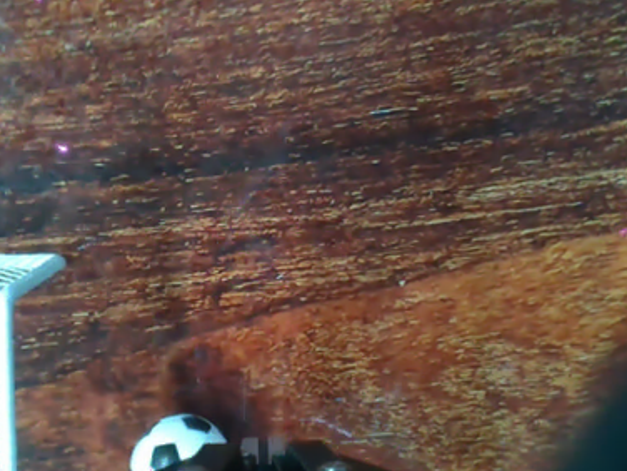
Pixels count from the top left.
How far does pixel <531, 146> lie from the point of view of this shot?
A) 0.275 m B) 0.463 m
A
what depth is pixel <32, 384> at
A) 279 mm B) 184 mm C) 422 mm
A
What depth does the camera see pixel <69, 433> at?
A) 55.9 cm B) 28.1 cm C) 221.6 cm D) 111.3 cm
B
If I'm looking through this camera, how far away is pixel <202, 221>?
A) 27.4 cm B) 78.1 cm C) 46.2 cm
A
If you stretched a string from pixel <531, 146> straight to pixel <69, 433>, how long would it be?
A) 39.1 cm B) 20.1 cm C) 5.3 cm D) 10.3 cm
B
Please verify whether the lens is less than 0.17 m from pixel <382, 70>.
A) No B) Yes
A
